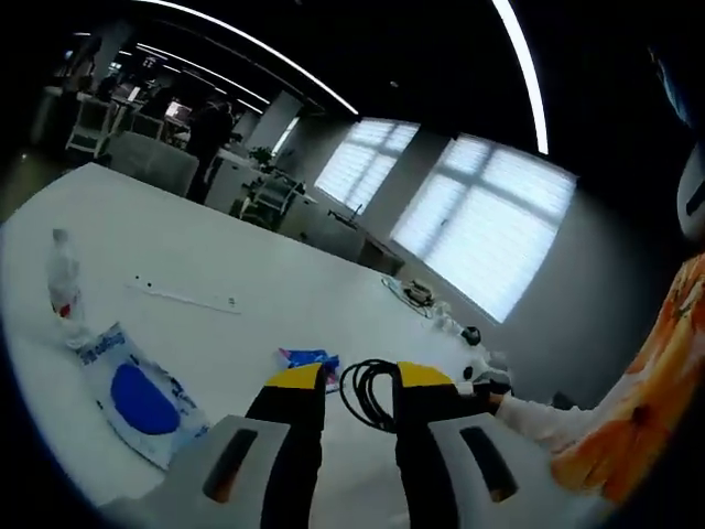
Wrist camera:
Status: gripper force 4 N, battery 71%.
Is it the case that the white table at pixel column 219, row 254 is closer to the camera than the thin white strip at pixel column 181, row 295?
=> no
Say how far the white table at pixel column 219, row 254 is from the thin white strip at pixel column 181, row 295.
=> 0.8 ft
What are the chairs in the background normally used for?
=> Sitting on
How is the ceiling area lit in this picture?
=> Dark, with bright strip lights
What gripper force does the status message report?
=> The reported gripper force is 4 N.
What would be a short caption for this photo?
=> Gripper over a white table in an office
